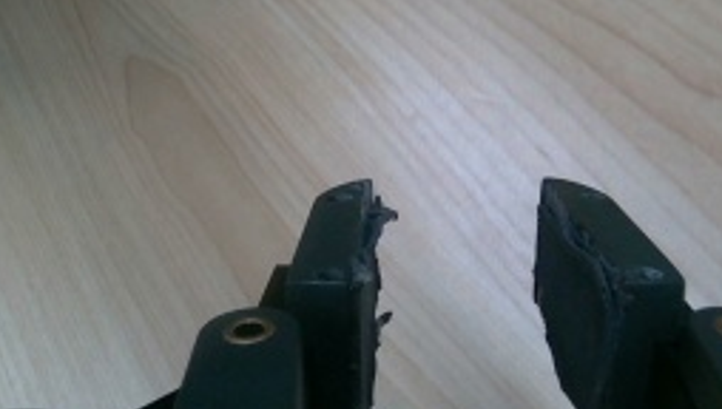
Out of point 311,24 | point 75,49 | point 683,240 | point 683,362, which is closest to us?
point 683,362

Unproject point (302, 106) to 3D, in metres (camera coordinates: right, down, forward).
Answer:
(-0.018, -0.032, 0.202)

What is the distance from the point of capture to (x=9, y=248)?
0.677 ft

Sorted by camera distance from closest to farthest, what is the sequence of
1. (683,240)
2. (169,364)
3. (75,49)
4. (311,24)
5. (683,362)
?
(683,362) → (683,240) → (169,364) → (311,24) → (75,49)

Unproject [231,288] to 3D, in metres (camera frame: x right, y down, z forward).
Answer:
(-0.037, 0.024, 0.180)

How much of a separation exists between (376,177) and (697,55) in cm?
10.2

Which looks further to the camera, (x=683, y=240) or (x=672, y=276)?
(x=683, y=240)

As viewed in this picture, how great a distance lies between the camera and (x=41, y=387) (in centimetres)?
18.1

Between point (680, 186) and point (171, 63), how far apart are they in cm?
17.3

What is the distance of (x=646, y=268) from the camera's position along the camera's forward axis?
0.073m

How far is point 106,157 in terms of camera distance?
0.213m

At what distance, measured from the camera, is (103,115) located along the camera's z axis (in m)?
0.222

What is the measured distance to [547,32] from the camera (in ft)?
0.630

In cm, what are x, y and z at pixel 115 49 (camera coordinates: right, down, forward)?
(-9.1, -5.8, 23.5)

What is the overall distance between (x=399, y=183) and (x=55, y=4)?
170 mm

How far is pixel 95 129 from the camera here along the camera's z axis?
0.722ft

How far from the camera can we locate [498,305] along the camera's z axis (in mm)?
159

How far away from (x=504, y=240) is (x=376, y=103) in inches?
2.42

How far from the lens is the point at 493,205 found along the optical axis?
17.1cm

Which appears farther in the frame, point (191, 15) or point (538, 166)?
point (191, 15)

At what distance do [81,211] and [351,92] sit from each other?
0.313ft

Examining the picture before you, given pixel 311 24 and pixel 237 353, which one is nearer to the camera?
pixel 237 353

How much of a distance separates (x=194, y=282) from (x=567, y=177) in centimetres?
11.1
